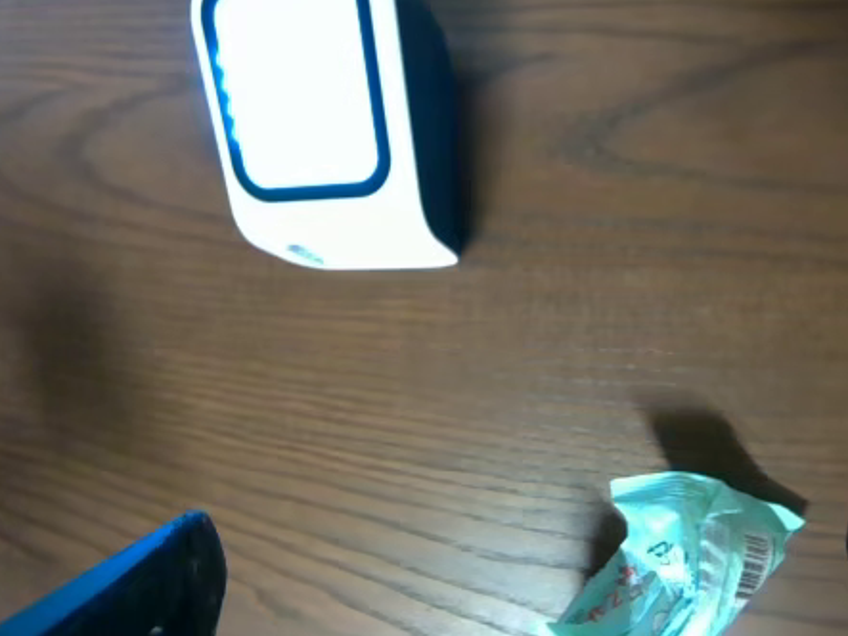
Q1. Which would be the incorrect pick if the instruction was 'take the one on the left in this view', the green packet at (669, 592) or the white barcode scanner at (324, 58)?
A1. the green packet

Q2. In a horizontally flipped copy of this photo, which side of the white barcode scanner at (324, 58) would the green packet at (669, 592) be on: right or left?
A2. left

